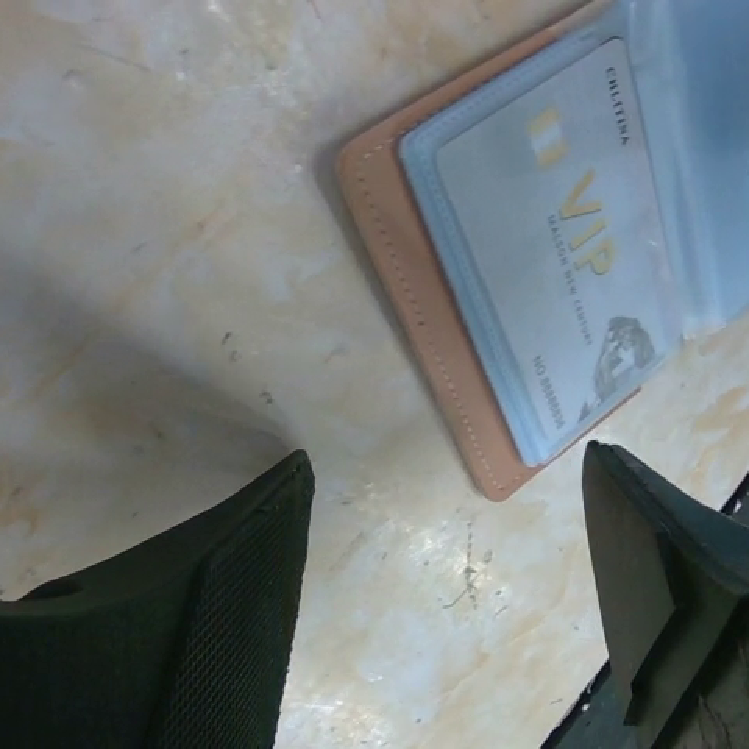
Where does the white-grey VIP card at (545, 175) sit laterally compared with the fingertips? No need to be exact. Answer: 2 cm to the right
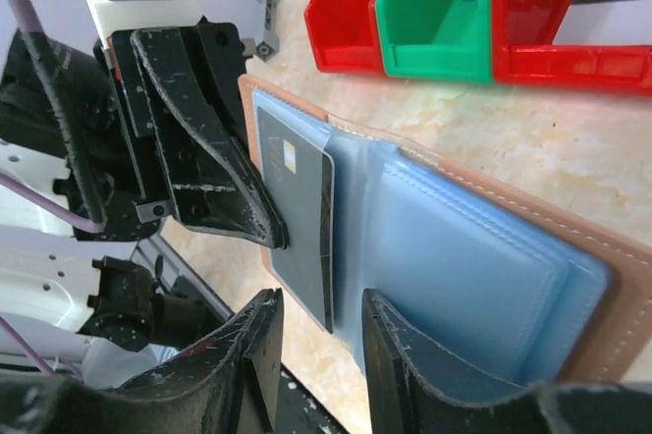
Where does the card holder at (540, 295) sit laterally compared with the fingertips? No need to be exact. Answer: 5 cm to the right
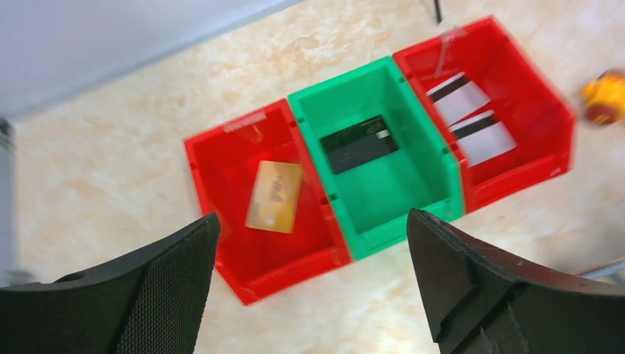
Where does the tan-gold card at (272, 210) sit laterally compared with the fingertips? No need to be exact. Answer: 5 cm to the left
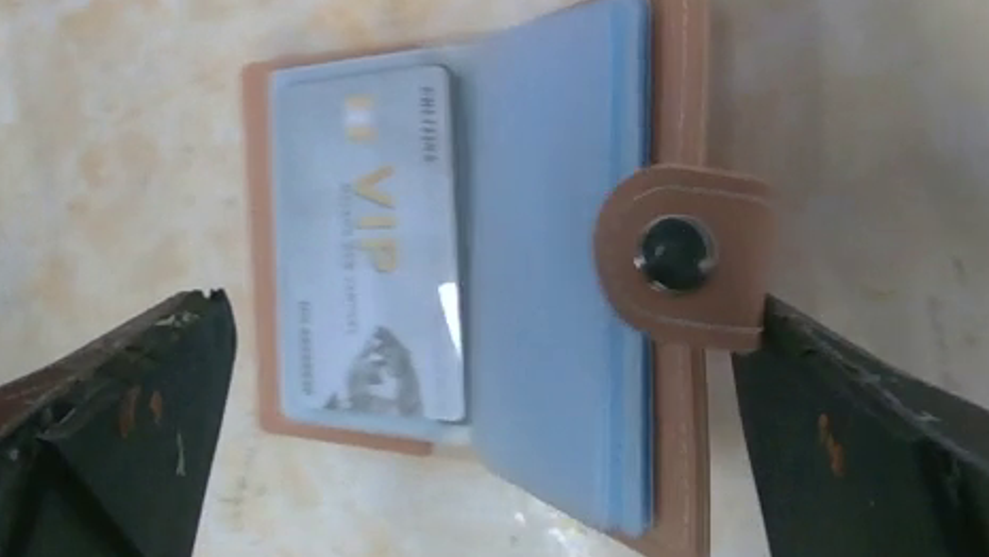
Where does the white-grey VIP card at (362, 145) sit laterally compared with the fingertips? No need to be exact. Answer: 3 cm to the left
